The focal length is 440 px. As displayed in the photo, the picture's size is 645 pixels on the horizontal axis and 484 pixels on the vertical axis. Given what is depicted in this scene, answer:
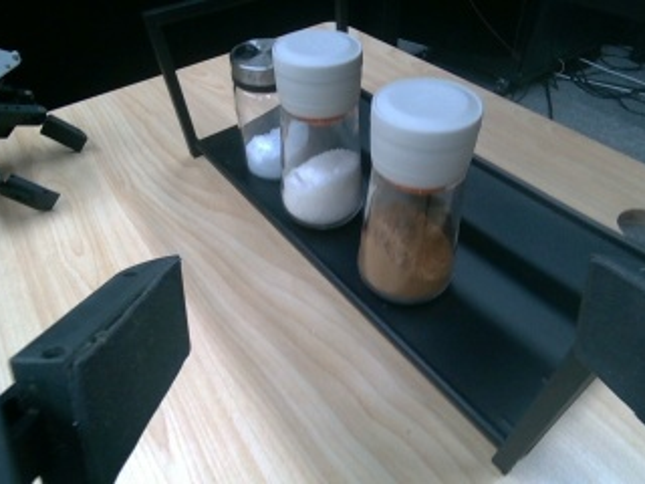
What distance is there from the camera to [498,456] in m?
0.233

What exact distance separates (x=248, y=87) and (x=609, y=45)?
2367 mm

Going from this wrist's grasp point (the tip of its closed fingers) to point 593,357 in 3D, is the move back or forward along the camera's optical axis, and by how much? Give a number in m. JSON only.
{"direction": "back", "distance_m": 0.025}

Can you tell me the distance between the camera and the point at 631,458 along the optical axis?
0.234 meters

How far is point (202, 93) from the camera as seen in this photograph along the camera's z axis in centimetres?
56.6

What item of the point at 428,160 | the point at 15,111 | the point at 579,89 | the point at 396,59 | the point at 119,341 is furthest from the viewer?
the point at 579,89

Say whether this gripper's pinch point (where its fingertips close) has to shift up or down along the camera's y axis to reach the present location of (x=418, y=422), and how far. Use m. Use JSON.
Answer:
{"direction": "down", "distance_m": 0.102}

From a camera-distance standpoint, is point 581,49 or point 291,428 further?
point 581,49

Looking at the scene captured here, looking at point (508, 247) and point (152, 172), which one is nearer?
point (508, 247)

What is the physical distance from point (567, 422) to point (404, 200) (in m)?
0.162

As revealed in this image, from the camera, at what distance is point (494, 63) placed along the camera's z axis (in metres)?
1.781

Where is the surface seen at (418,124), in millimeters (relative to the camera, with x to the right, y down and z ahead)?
(47, -57, 211)

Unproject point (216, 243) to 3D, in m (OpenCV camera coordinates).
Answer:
(-0.090, 0.001, 0.378)

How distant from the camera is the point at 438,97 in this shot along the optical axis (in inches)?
8.92

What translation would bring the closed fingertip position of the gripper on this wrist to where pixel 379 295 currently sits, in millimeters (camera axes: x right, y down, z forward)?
(27, 30, 192)

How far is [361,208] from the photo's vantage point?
1.239 feet

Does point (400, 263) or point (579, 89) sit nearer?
point (400, 263)

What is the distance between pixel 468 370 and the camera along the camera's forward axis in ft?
0.885

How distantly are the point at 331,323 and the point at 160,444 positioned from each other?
13.0cm

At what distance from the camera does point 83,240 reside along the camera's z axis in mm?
388

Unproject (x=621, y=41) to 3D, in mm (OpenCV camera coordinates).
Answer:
(1431, -960, 2027)

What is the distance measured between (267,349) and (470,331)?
0.452 feet

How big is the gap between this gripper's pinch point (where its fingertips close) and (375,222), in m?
0.159

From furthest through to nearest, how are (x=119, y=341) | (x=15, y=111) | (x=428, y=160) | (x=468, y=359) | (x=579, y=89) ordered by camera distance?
(x=579, y=89), (x=15, y=111), (x=468, y=359), (x=428, y=160), (x=119, y=341)

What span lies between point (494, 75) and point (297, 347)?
6.059ft

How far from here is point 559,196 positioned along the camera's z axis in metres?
0.396

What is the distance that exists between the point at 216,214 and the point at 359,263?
0.160 meters
